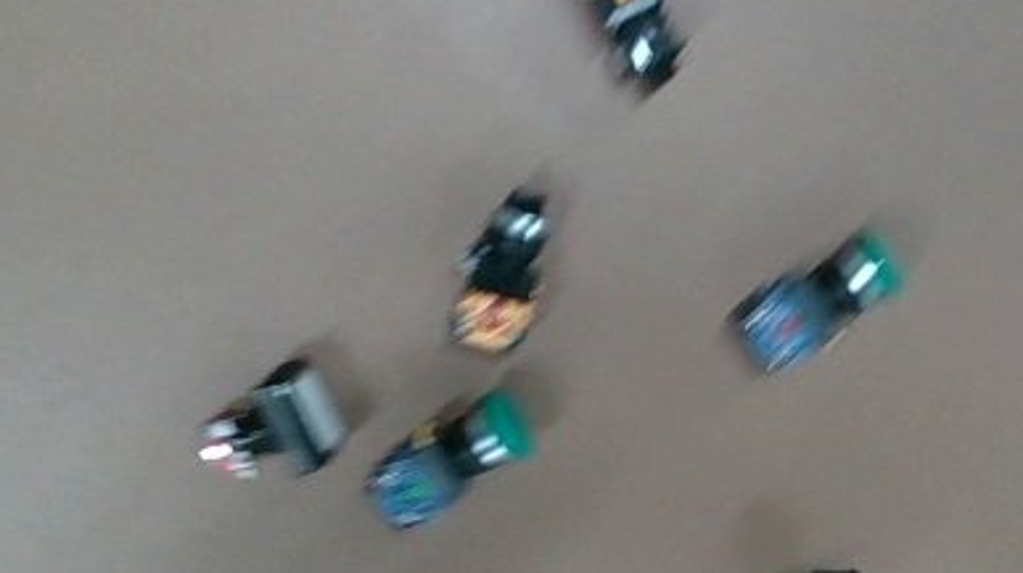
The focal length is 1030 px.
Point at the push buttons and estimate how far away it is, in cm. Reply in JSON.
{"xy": [453, 468], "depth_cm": 50.6}
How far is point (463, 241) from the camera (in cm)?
51.2
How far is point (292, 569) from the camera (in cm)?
53.5
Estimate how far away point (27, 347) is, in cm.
50.8
